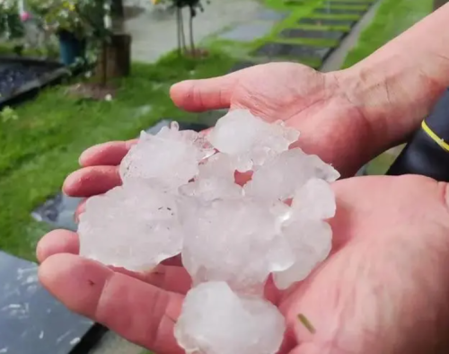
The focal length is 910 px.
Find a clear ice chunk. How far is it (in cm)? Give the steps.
Location: (235, 243)
Endpoints: (184, 240), (290, 248)
Span in the image = √((290 − 184)² + (248 − 240)²) = 106 px
True span ≈ 4.8 cm
Depth = focal length × true span ÷ span in the image = 910 × 4.8 ÷ 106 = 41.2 cm
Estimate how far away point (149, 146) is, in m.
0.48
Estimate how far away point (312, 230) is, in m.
0.41
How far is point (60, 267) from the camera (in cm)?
38.6
